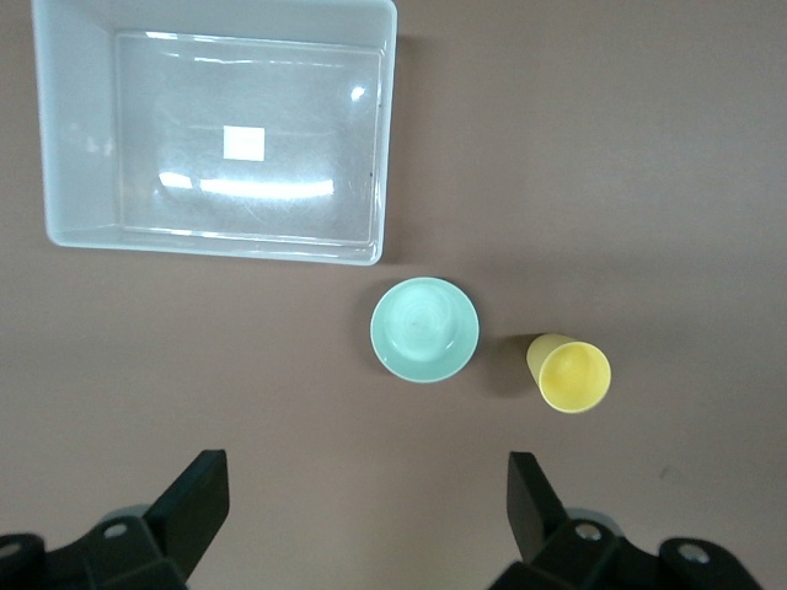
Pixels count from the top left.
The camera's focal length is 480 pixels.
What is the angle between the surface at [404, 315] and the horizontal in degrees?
1 deg
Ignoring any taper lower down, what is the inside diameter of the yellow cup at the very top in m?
0.07 m
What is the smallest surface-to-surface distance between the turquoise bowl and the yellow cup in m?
0.06 m
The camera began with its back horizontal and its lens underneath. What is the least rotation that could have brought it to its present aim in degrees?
9 deg
